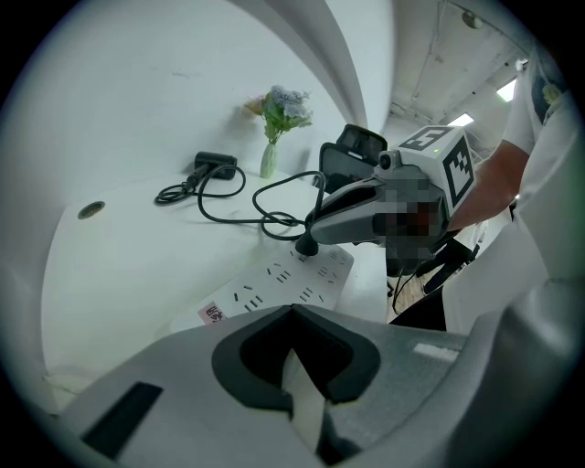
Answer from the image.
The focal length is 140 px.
Operator: More than 50 cm between the camera and point 360,115?
Robot: Yes
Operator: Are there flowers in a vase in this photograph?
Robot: Yes, there are flowers in a vase.
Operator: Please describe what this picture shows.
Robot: A gripper holds the end of a black cable at a white power strip on a white table, while a second gripper is visible in the foreground.
Operator: Of the plug at 306,245 and the white power strip at 274,288, is the latter farther from the camera?
Robot: No
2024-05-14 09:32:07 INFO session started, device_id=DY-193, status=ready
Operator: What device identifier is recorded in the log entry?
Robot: DY-193
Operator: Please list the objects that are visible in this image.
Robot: The image shows a white table, a power strip, a black cable with an adapter, flowers in a vase, grippers, a dark chair and part of a person.
